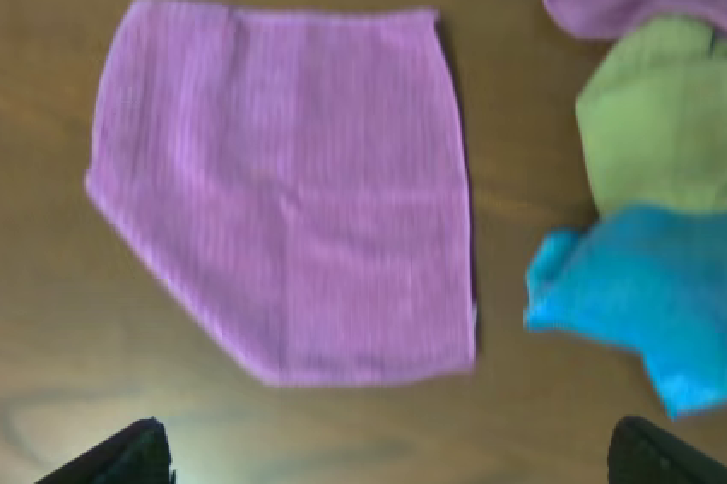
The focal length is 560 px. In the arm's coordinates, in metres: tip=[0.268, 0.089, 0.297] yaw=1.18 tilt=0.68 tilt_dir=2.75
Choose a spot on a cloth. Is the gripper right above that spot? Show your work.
Cloth: pixel (277, 173)
Where the gripper would land: (381, 411)
Gap right in the image ≈ -0.082 m
Gap up in the image ≈ 0.178 m
Image right, in the arm's axes = (cos(yaw), sin(yaw)) = (cos(1.18), sin(1.18)) = (0.381, 0.925)
Image up, in the arm's axes = (-sin(yaw), cos(yaw)) = (-0.925, 0.381)
Move = gap right × image right + gap up × image up = -0.082 × (0.381, 0.925) + 0.178 × (-0.925, 0.381) = (-0.196, -0.008) m
New position = tip + move = (0.268, 0.089) + (-0.196, -0.008) = (0.072, 0.081) m
Distance to move = √((-0.196)² + (-0.008)²) = 0.196 m
Lined up (within 0.02 m)? 0.196 ≥ 0.02, so no
